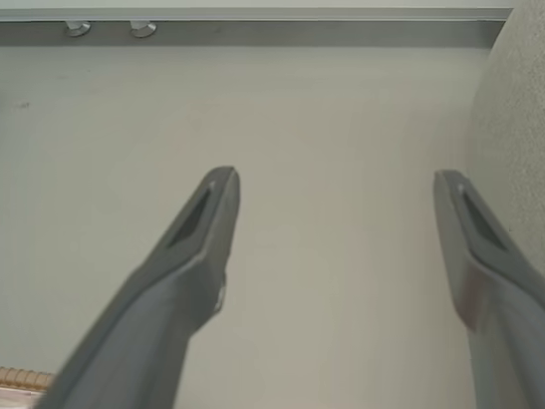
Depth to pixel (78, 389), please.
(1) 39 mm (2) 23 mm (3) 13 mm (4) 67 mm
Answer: 4
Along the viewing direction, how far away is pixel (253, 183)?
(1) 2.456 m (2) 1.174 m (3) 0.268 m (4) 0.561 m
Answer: 4
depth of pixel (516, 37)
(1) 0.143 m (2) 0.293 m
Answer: 2
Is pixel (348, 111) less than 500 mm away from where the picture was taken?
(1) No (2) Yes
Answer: 1
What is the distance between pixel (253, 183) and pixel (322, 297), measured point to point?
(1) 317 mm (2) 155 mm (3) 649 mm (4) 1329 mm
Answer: 2
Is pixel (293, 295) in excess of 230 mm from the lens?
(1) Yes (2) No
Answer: 1
